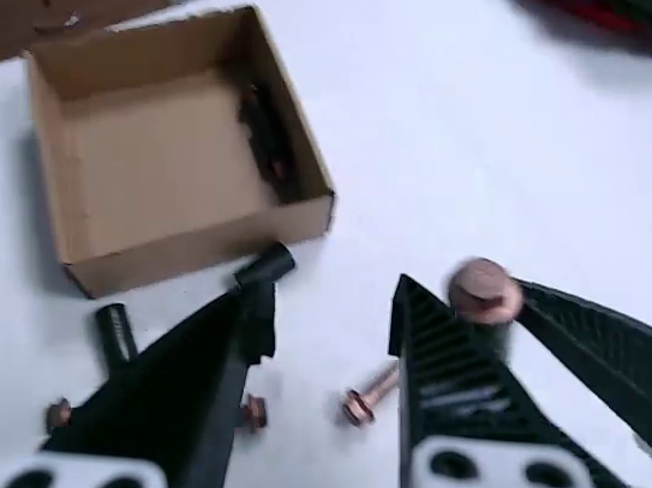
Side to side, the width of the cardboard box is about 15.1 centimeters.
Of the copper bolt near x=255, y=408 and the cardboard box, the camera is closer to the copper bolt.
The cardboard box near x=159, y=192 and the copper bolt near x=255, y=408 are 15.3 centimeters apart.
